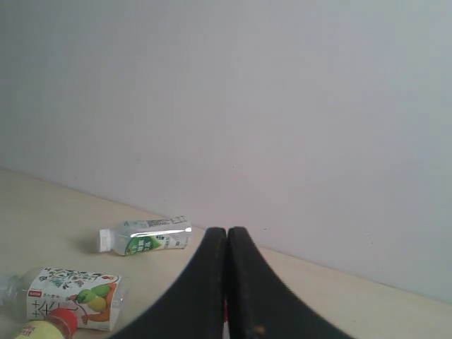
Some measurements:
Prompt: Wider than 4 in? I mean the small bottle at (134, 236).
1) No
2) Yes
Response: 1

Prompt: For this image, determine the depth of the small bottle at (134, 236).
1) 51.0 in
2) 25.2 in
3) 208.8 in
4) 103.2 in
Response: 2

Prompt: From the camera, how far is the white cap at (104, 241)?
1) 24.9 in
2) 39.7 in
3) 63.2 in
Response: 1

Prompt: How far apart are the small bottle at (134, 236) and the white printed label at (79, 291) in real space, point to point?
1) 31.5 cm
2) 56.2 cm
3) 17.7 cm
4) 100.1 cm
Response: 3

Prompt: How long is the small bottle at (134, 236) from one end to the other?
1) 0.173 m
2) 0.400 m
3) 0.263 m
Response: 1

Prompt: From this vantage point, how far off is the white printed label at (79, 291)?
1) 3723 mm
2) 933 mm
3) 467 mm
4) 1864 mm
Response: 3

